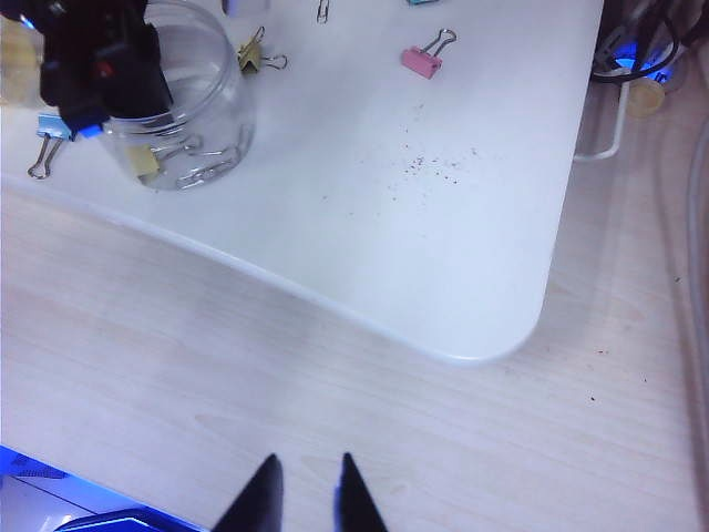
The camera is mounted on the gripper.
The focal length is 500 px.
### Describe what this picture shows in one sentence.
A white board or tabletop with a rounded corner sits over a pale wood-grain surface, holding a clear jar with clips in it and several colored binder clips around it, with dark gripper tips at the bottom edge.

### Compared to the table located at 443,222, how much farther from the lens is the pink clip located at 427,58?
5.0 cm

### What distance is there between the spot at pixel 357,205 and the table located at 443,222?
5.7 cm

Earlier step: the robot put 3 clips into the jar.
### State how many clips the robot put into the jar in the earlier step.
3 clips

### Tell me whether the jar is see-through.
Yes, the jar is clear and its contents are visible.

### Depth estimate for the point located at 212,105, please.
32.0 cm

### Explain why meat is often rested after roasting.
Resting lets the juices redistribute and thicken, so less liquid runs out when the meat is cut.

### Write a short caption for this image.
Binder clips around a clear jar

